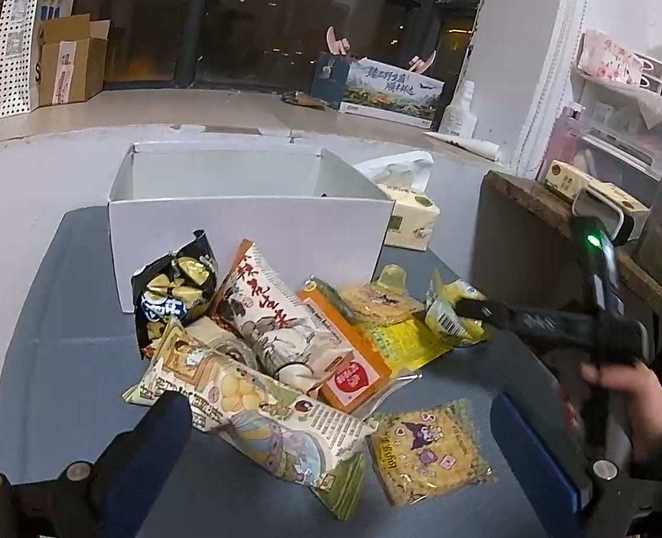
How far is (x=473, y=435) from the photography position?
263mm

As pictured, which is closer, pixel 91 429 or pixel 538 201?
pixel 91 429

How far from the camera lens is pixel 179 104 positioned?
0.659m

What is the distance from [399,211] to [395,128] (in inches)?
15.98

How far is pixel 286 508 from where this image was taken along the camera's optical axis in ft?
0.668

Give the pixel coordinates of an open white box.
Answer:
[244,233]

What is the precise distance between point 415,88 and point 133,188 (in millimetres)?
794

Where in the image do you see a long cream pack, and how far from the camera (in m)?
(262, 410), 0.220 m

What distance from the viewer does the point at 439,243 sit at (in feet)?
2.744

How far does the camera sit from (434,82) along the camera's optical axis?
915 millimetres

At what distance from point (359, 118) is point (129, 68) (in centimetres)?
68.8

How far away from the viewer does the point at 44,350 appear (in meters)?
0.252

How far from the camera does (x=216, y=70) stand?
92.9 centimetres

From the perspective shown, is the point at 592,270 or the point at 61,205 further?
the point at 61,205

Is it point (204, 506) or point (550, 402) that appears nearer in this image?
point (204, 506)

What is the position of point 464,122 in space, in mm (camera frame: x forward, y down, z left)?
(865, -396, -352)

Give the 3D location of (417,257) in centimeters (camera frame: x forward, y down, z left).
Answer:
(54.9, -1.9, -13.2)

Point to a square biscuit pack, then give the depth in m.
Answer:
(430,451), 0.243 m

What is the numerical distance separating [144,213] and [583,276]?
358 mm

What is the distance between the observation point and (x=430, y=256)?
0.566 meters

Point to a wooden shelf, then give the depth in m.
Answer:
(633, 269), 0.463 m
